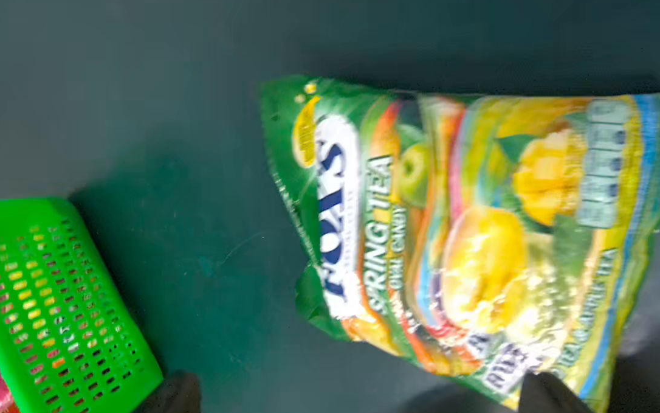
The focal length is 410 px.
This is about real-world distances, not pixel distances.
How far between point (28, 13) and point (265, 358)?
33.4 centimetres

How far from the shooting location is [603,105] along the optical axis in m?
0.139

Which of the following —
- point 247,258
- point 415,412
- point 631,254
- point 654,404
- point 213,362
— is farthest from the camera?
point 213,362

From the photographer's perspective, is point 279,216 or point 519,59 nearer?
point 519,59

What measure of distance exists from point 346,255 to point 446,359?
0.197 feet

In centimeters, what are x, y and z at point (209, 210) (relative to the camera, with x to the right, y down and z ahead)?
(-8.3, 0.1, 28.5)

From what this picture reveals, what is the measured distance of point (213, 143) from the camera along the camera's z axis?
26.7 cm

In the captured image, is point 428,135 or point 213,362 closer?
point 428,135

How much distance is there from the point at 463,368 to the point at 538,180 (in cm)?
8.3

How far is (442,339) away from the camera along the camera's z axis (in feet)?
0.593

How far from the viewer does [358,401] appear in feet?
0.844

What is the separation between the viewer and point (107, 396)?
322mm

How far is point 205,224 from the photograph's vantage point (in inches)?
11.46

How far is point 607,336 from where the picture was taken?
0.512 ft

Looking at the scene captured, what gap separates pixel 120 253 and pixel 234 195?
152 millimetres

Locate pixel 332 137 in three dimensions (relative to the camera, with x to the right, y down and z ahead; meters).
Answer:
(0.002, -0.030, 0.181)

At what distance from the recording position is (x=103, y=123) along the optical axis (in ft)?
1.065

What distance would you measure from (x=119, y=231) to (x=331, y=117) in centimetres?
25.1

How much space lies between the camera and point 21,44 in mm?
359

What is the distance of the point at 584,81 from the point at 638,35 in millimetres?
22

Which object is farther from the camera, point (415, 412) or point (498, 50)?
point (415, 412)

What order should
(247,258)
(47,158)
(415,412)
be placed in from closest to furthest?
(415,412), (247,258), (47,158)

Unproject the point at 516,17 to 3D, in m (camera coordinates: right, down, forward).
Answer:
(0.077, -0.072, 0.160)
